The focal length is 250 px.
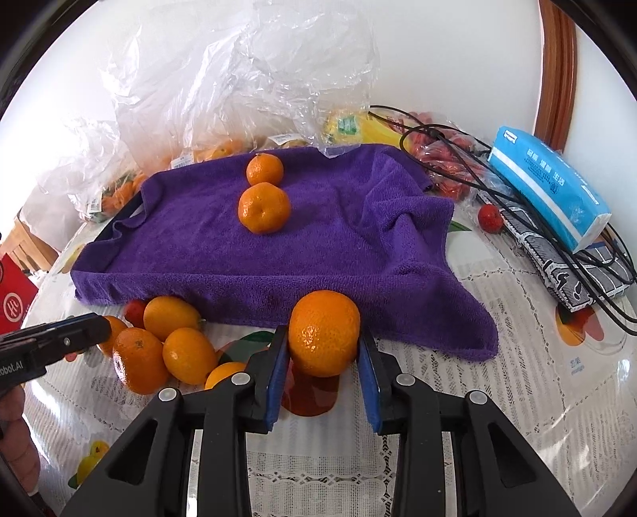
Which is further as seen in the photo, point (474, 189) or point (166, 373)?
point (474, 189)

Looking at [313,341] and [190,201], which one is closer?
[313,341]

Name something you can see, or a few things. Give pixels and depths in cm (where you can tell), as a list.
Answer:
- lone red fruit [491,218]: 18.4 cm
- purple towel [318,238]: 19.5 cm
- grey pouch [566,289]
- blue tissue pack [549,191]

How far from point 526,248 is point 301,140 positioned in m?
0.282

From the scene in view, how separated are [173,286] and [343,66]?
0.243m

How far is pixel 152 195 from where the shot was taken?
0.269 m

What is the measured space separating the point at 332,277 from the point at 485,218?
0.168m

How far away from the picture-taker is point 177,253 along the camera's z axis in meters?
0.204

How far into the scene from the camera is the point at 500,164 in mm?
213

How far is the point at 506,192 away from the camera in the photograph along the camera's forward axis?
19.8 cm

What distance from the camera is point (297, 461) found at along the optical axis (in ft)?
0.309

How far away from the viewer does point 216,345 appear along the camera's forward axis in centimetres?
14.3

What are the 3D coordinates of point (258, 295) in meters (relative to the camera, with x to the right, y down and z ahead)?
(-0.035, 0.013, 0.131)

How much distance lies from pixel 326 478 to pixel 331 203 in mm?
213

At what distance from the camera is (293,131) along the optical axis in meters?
0.307

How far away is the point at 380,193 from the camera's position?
0.185m

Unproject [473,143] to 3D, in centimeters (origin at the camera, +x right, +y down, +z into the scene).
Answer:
(20.3, -17.2, 25.2)

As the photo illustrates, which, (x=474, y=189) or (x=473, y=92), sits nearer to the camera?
(x=474, y=189)
